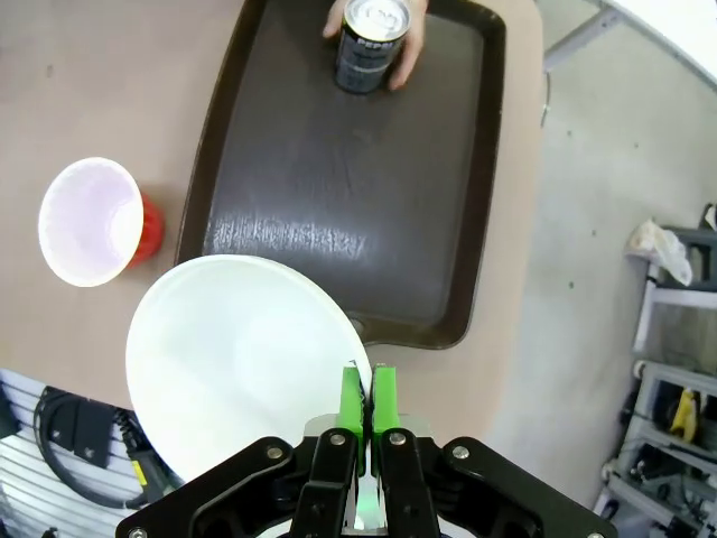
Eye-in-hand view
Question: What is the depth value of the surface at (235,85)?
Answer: 36 centimeters, roughly.

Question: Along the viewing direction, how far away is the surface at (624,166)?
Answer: It's 151 centimeters away.

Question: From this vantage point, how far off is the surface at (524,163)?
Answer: About 42 centimeters from the camera.

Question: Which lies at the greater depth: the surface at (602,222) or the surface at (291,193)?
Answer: The surface at (602,222) is the farther one.

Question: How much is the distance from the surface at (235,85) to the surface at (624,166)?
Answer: 176 centimeters

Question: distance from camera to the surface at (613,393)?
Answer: Depth: 156 centimeters.

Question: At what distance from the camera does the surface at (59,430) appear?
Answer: It's about 47 centimeters away.

